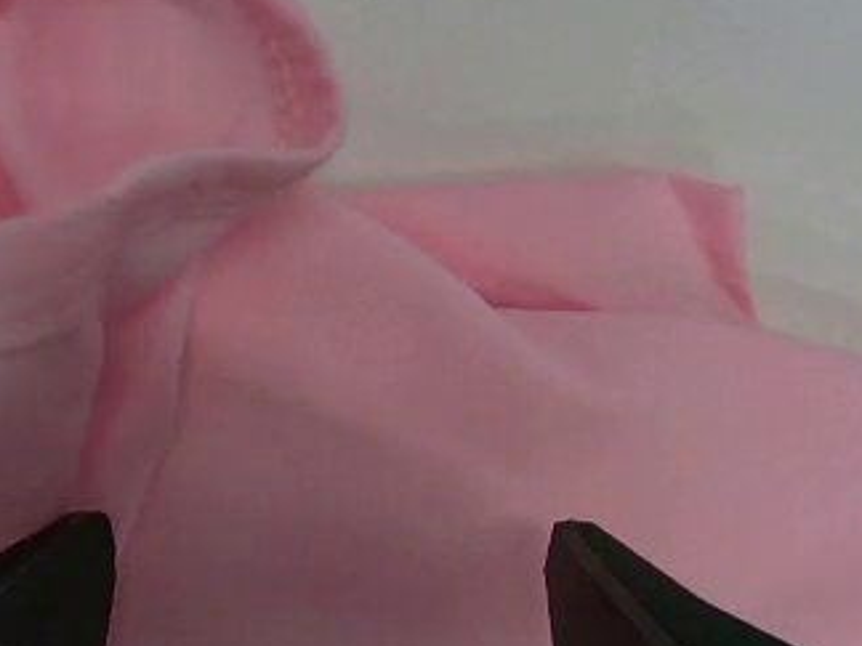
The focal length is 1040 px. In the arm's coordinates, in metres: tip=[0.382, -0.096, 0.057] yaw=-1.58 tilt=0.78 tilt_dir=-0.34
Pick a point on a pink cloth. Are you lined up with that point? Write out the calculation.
Pink cloth: pixel (333, 408)
Going straight down, the gripper lands at: (298, 512)
Gap right in the picture ≈ 0.005 m
Gap up in the picture ≈ 0.017 m
Picture right, in the arm's axes = (cos(yaw), sin(yaw)) = (cos(-1.58), sin(-1.58)) = (-0.009, -1.000)
Picture up, in the arm's axes = (-sin(yaw), cos(yaw)) = (1.000, -0.009)
Move = gap right * picture right + gap up * picture up = 0.005 * (-0.009, -1.000) + 0.017 * (1.000, -0.009) = (0.017, -0.005) m
Target = tip + move = (0.382, -0.096) + (0.017, -0.005) = (0.399, -0.101) m
Distance to move = sqrt(0.017^2 + (-0.005)^2) = 0.018 m
Lined up (within 0.02 m)? 0.018 < 0.02, so yes
